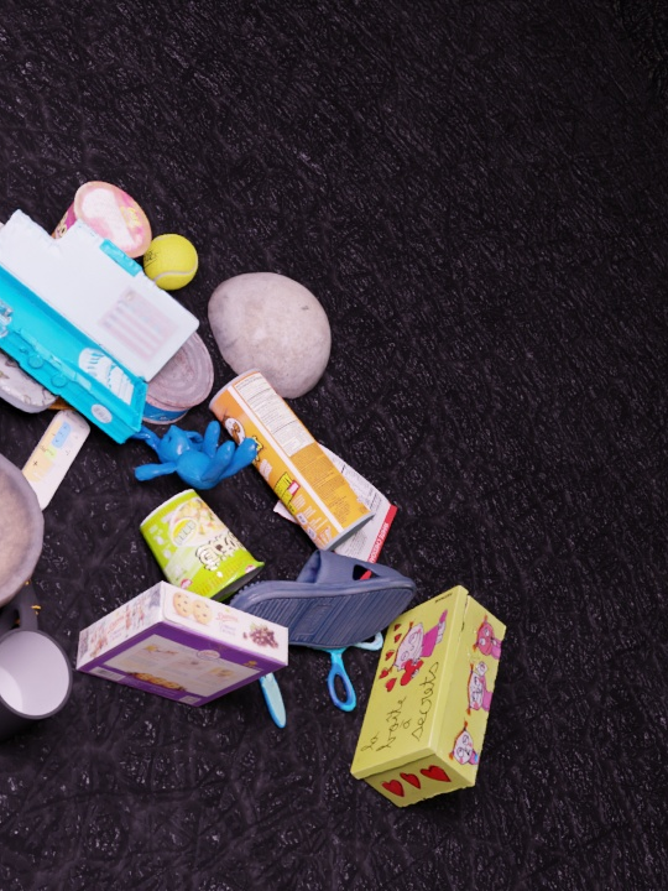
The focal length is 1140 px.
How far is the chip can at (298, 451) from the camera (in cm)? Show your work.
Edges: (229, 382), (349, 537)
True span parallel to the image plane ≈ 22.4 cm
Apparent span = √((349 - 229)² + (537 - 382)²) = 196 px
Depth = focal length × true span / apparent span = 1140 × 22.4 / 196 = 130.3 cm
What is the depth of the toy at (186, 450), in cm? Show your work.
Edges: (135, 469), (255, 457)
True span parallel to the image plane ≈ 12.8 cm
Apparent span = √((255 - 135)² + (469 - 457)²) = 121 px
Depth = focal length × true span / apparent span = 1140 × 12.8 / 121 = 120.6 cm
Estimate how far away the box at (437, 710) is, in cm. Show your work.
Edges: (460, 586), (405, 806)
True span parallel to the image plane ≈ 25.0 cm
Apparent span = √((460 - 405)² + (806 - 586)²) = 227 px
Depth = focal length × true span / apparent span = 1140 × 25.0 / 227 = 125.6 cm
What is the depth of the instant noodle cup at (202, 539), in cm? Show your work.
Edges: (155, 508), (235, 592)
True span parallel to the image plane ≈ 11.9 cm
Apparent span = √((235 - 155)² + (592 - 508)²) = 116 px
Depth = focal length × true span / apparent span = 1140 × 11.9 / 116 = 116.9 cm
